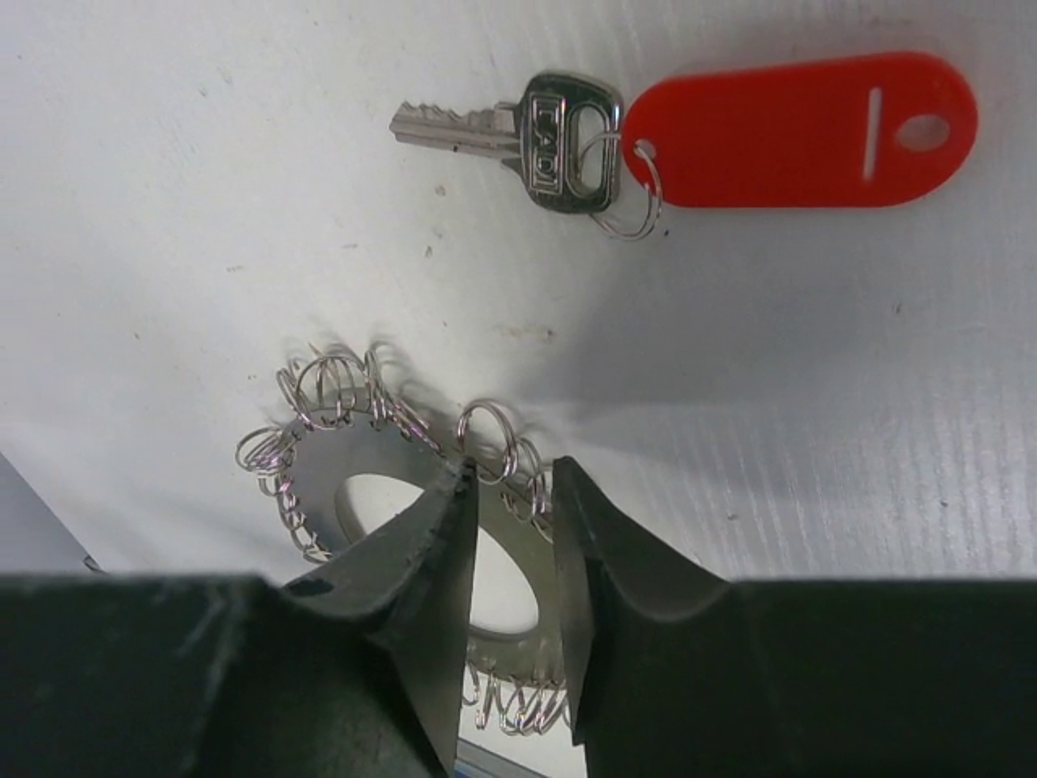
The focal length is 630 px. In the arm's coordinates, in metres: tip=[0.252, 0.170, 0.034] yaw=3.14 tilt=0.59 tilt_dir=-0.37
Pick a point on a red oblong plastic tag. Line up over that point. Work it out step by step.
Red oblong plastic tag: at (872, 130)
Spot straight below the gripper: (551, 426)
Error right in the image ~ 0.050 m
Error up in the image ~ 0.082 m
Image right, in the arm's axes = (cos(yaw), sin(yaw)) = (cos(3.14), sin(3.14)) = (-1.000, 0.002)
Image up, in the arm's axes = (-sin(yaw), cos(yaw)) = (-0.002, -1.000)
Move = error right * image right + error up * image up = 0.050 * (-1.000, 0.002) + 0.082 * (-0.002, -1.000) = (-0.050, -0.082) m
New position = tip + move = (0.252, 0.170) + (-0.050, -0.082) = (0.202, 0.088) m
Distance to move = sqrt((-0.050)**2 + (-0.082)**2) = 0.096 m
Already lined up (within 0.02 m)? 0.096 >= 0.02, so no
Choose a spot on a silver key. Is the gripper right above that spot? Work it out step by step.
Silver key: at (530, 133)
Spot straight below the gripper: (551, 426)
Error right in the image ~ -0.006 m
Error up in the image ~ 0.072 m
Image right, in the arm's axes = (cos(yaw), sin(yaw)) = (cos(3.14), sin(3.14)) = (-1.000, 0.002)
Image up, in the arm's axes = (-sin(yaw), cos(yaw)) = (-0.002, -1.000)
Move = error right * image right + error up * image up = -0.006 * (-1.000, 0.002) + 0.072 * (-0.002, -1.000) = (0.006, -0.072) m
New position = tip + move = (0.252, 0.170) + (0.006, -0.072) = (0.258, 0.098) m
Distance to move = sqrt(0.006**2 + (-0.072)**2) = 0.072 m
Lined up (within 0.02 m)? 0.072 >= 0.02, so no
